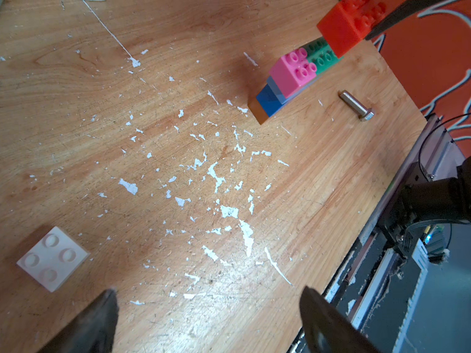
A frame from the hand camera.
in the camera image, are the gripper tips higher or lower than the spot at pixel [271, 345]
In the camera image, the gripper tips appear higher than the spot at pixel [271, 345].
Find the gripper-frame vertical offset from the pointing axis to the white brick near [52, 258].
The gripper should go 3.1 cm down.
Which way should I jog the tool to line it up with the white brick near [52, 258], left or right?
Hmm, left.
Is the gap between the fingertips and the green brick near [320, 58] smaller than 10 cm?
No
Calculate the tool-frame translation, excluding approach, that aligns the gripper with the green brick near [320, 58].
You'd move 11.5 cm right and 9.6 cm up.
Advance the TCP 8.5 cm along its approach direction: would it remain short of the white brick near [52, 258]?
No
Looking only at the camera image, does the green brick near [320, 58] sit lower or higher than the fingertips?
The green brick near [320, 58] is higher in the camera image.
